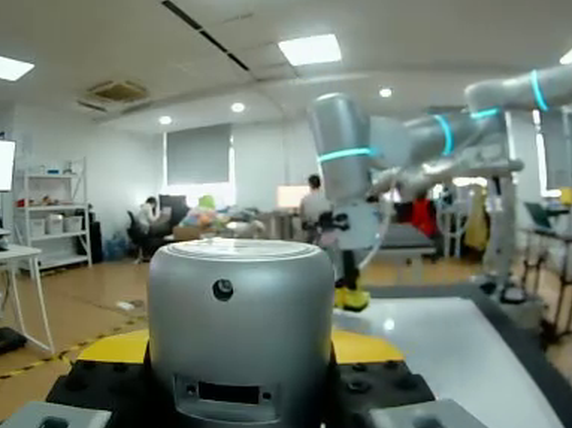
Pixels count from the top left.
> what is the distance from camera to the spot at pixel column 108, row 199 minus the distance to the spot at pixel column 426, row 261
[A] 22cm
[B] 76cm
[C] 12cm
[D] 41cm
B
> Tell me the distance between the camera and the spot at pixel column 36, row 43.
[A] 204cm
[B] 144cm
A
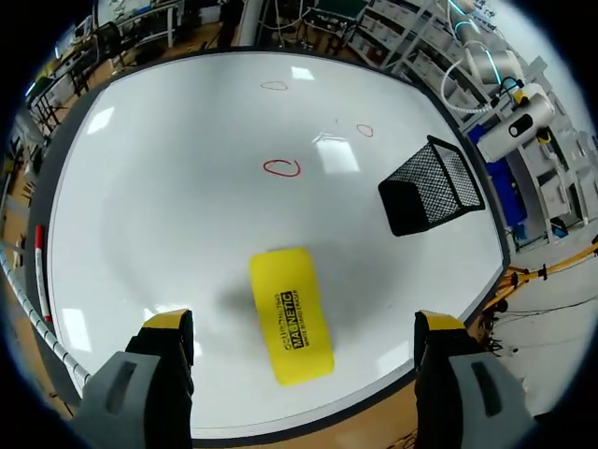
> Tell me the distance between the camera and the spot at pixel column 396, row 252.
[A] 33cm
[B] 21cm
[C] 13cm
[D] 9cm
B
